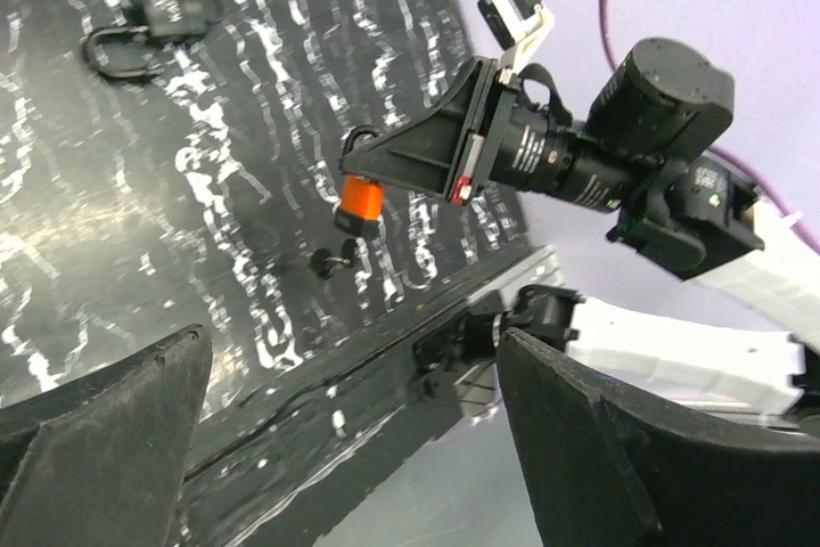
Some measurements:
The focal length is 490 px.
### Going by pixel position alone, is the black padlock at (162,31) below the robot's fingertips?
no

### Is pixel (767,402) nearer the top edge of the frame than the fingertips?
no

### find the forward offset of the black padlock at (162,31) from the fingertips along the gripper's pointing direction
roughly 32.5 cm

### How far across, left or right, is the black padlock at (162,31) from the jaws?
left: 15.8 cm

